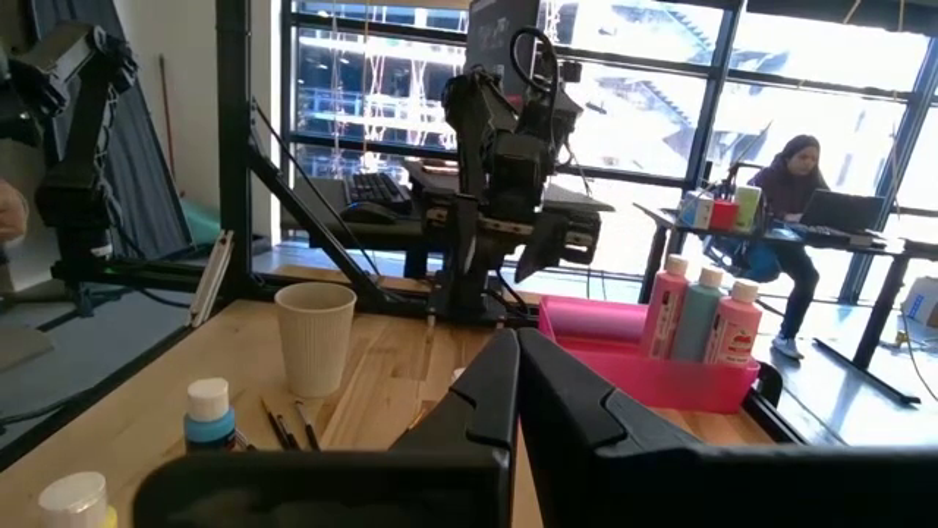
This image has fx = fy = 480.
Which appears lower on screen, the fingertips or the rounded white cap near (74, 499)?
the rounded white cap near (74, 499)
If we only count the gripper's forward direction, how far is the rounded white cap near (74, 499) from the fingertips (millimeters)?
88
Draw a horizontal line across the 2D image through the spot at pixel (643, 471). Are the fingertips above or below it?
above
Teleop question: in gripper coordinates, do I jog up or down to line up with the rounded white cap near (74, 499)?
down
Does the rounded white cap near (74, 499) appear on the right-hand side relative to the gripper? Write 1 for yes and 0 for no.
0
